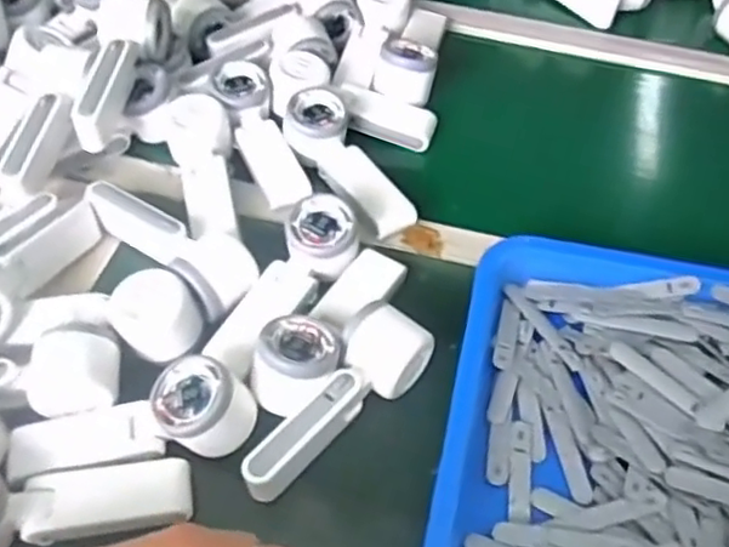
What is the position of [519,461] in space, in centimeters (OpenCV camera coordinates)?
(11.2, 13.5, 52.8)

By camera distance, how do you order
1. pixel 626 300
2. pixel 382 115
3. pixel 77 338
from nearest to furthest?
1. pixel 77 338
2. pixel 626 300
3. pixel 382 115

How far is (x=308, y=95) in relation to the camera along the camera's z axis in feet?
2.343

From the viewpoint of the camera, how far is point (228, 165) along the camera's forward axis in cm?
69.3

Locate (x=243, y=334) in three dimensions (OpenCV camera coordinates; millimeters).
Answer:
(-92, 47, 568)

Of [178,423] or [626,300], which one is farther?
[626,300]

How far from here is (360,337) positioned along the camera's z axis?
54.2 cm

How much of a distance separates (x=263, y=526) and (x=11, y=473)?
0.175m

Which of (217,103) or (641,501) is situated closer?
(641,501)

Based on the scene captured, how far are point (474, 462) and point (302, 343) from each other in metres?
0.150

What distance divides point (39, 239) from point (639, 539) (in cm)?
49.9

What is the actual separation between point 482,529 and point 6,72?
59.5 centimetres

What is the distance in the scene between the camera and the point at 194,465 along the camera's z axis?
0.522 metres

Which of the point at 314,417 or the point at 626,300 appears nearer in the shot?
the point at 314,417

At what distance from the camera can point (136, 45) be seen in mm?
711

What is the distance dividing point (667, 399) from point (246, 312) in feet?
1.051

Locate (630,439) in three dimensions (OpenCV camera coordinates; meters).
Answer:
(0.190, 0.119, 0.524)

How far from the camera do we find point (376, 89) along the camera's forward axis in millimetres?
777

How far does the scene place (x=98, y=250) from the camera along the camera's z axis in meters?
0.654

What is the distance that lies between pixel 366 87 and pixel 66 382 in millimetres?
427

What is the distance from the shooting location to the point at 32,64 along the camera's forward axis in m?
0.711

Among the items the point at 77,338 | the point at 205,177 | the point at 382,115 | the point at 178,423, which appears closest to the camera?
the point at 178,423

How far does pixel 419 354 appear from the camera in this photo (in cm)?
54.9
